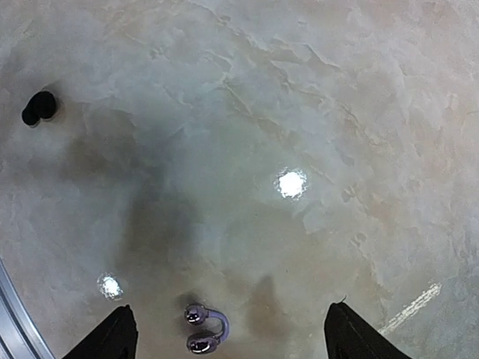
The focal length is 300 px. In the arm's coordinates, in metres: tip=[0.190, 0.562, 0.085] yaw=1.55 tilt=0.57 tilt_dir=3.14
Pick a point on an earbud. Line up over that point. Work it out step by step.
Earbud: pixel (201, 343)
Where the gripper would land: (231, 277)
Offset right in the image ≈ -0.019 m
Offset up in the image ≈ -0.040 m
Image right, in the arm's axes = (cos(yaw), sin(yaw)) = (cos(1.55), sin(1.55)) = (0.021, 1.000)
Image up, in the arm's axes = (-sin(yaw), cos(yaw)) = (-1.000, 0.021)
Move = offset right * image right + offset up * image up = -0.019 * (0.021, 1.000) + (-0.040) * (-1.000, 0.021) = (0.040, -0.020) m
New position = tip + move = (0.190, 0.562) + (0.040, -0.020) = (0.230, 0.542) m
Distance to move = sqrt(0.040^2 + (-0.020)^2) = 0.045 m
Lined up before moving (within 0.02 m)? 0.045 >= 0.02, so no
